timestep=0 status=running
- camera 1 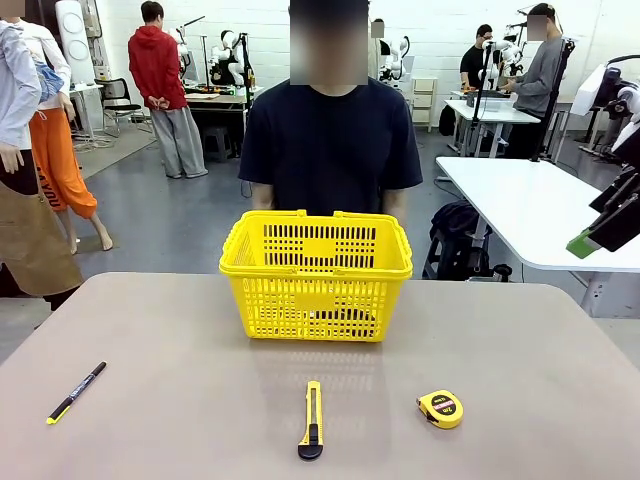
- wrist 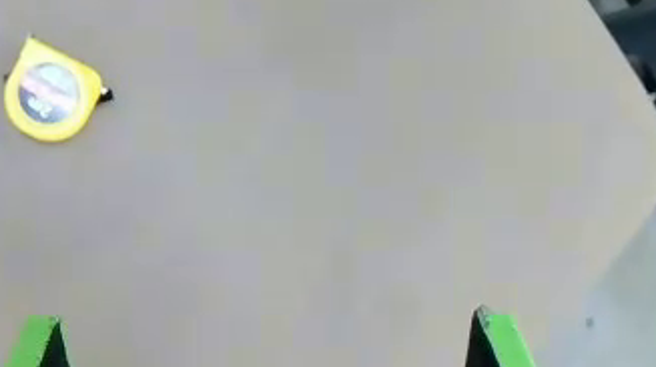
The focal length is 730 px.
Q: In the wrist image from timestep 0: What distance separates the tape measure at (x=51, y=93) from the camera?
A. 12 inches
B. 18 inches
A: B.
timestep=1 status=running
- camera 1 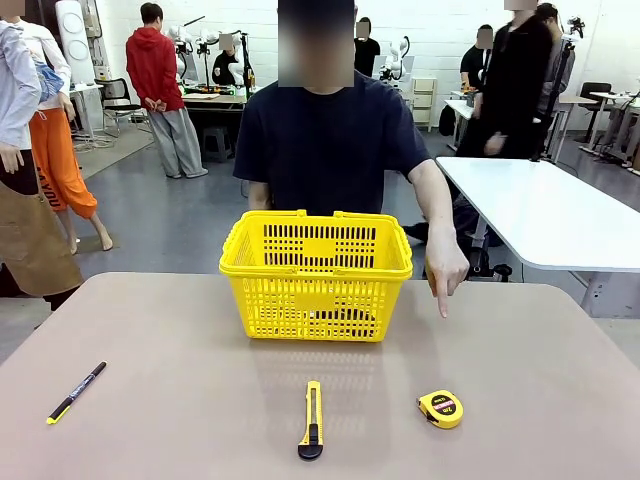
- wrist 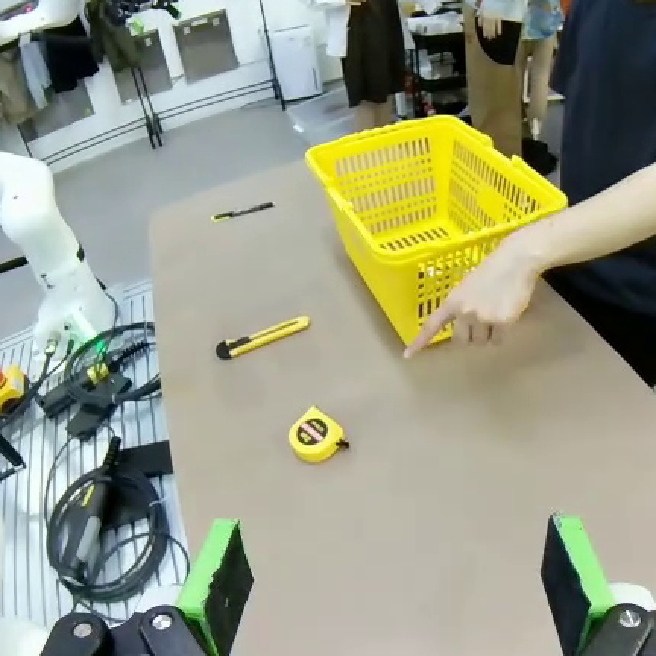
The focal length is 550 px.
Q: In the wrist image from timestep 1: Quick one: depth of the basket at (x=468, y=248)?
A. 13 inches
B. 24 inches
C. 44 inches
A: B.
